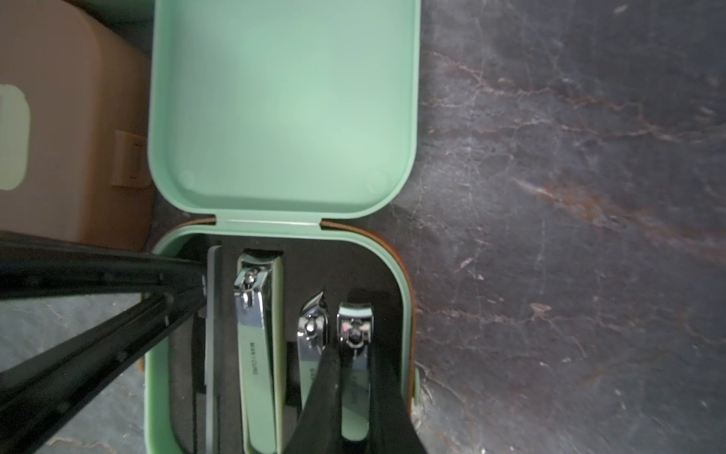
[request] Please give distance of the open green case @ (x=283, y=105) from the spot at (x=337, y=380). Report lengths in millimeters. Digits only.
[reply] 95
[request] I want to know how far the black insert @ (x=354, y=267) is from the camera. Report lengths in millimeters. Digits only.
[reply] 100
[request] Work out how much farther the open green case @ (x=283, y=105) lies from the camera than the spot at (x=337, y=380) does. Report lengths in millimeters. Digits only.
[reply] 27
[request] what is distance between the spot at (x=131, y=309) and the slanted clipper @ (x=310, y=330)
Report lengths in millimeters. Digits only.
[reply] 62
